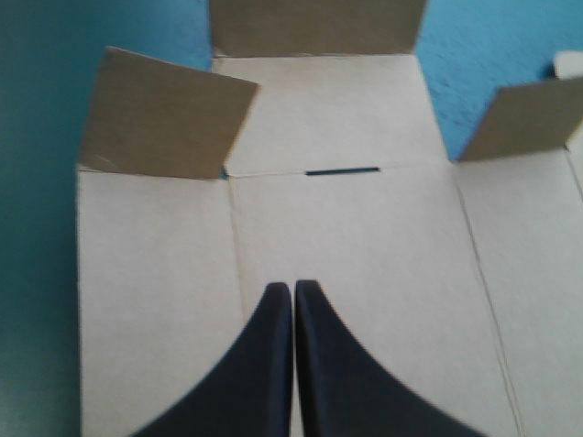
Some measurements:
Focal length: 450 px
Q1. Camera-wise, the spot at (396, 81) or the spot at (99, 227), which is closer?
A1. the spot at (99, 227)

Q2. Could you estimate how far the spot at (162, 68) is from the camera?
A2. about 9.7 inches

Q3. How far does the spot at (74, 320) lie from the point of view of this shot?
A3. about 11.4 inches

